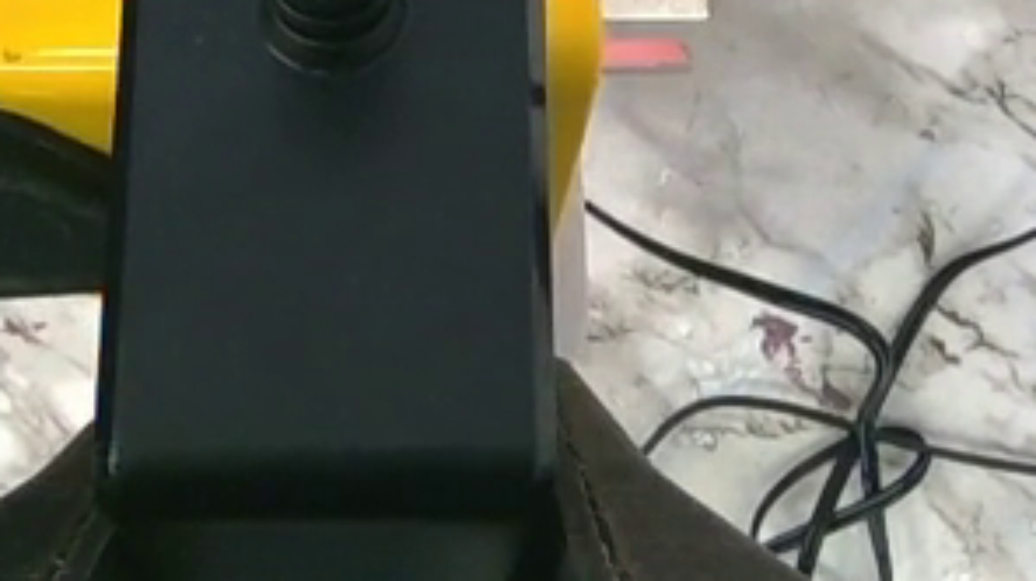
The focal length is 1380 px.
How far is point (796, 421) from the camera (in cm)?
27.5
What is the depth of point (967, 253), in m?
0.258
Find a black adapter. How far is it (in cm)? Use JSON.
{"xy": [327, 376], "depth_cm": 8.9}
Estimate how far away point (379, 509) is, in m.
0.089
